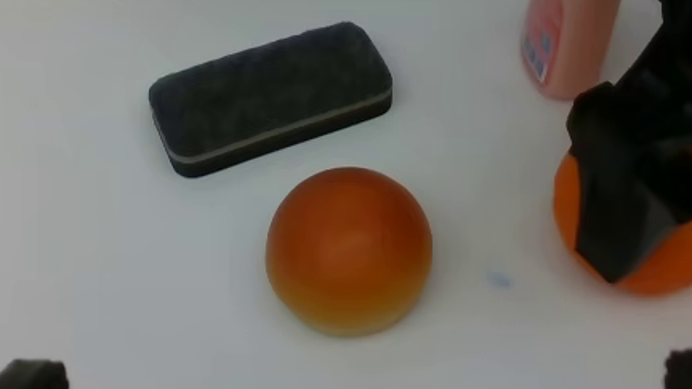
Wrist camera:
Measure how far the peach fruit near (348, 248) and the pink bottle near (575, 0) are from each other. A rough figure will do. Say it as you would aloud.
Answer: One hundred fifty-one millimetres.
What depth does the camera see the eraser at? A rough figure will do. Say it as you would aloud.
Answer: Four hundred fifty-seven millimetres.
The eraser: how long? A rough figure will do. Say it as you would aloud.
Answer: One hundred thirteen millimetres.
Does the width of the peach fruit exceed 100 millimetres? Write 1 for yes and 0 for no.
Answer: 0
